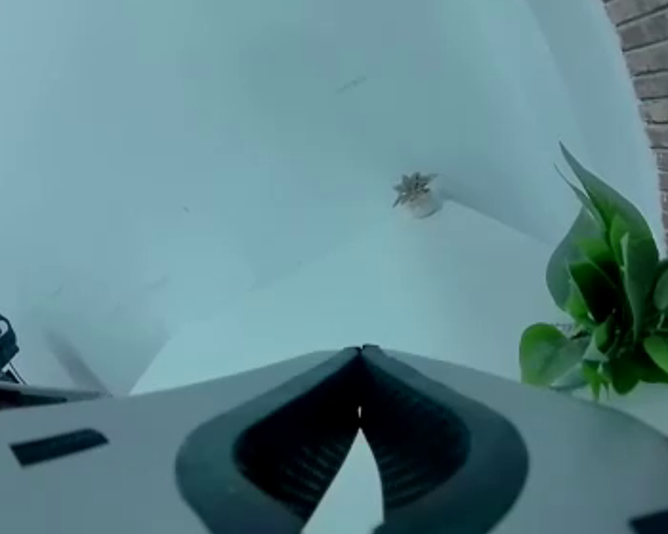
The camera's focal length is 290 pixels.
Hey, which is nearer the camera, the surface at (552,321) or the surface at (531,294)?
The surface at (552,321).
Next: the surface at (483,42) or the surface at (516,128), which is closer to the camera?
The surface at (483,42).
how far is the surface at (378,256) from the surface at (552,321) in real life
32 centimeters.
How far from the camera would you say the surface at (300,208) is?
62 centimeters.
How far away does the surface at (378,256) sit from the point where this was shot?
50 centimeters.
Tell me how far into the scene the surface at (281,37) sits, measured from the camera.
48 centimeters.
